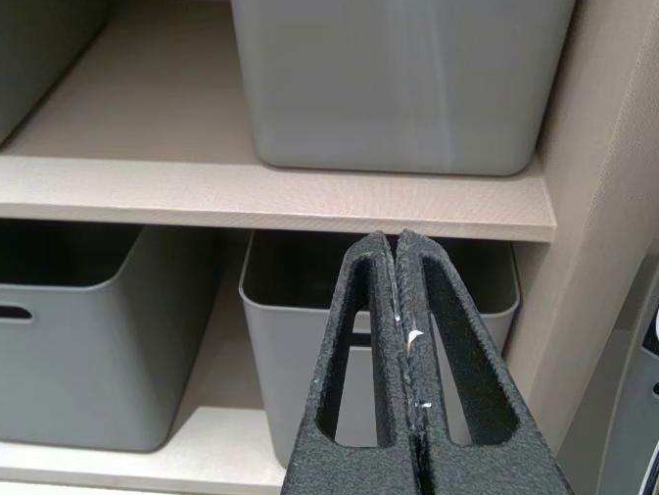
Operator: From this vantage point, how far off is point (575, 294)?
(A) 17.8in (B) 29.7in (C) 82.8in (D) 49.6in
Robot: A
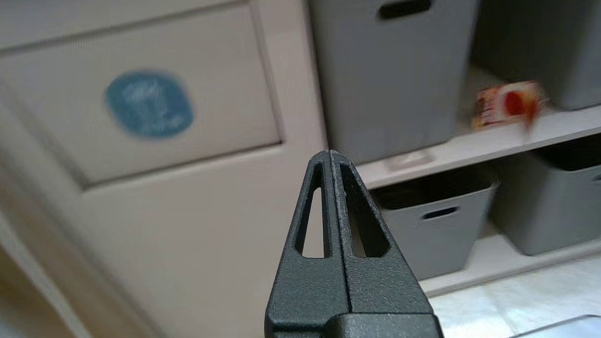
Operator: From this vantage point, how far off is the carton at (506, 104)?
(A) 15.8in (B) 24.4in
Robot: B
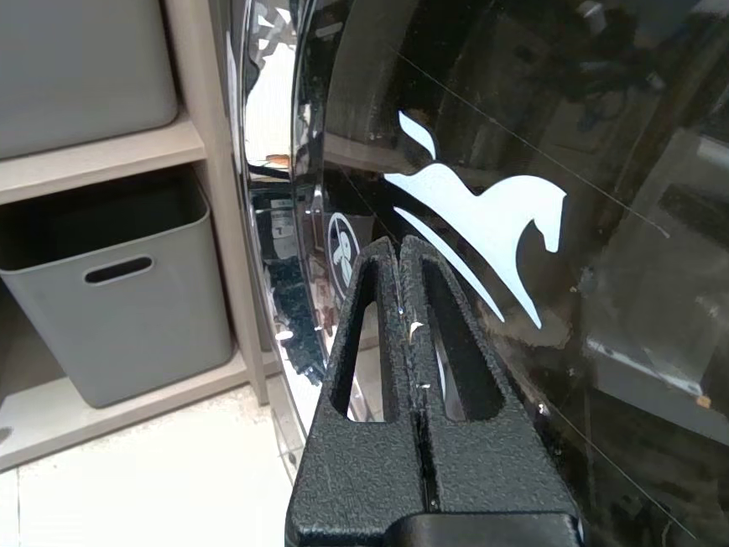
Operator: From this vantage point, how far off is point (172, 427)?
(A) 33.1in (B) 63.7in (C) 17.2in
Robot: A
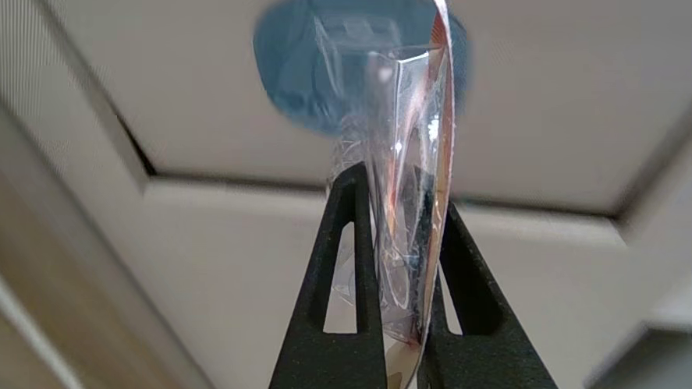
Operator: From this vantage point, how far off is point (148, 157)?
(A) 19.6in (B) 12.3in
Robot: B
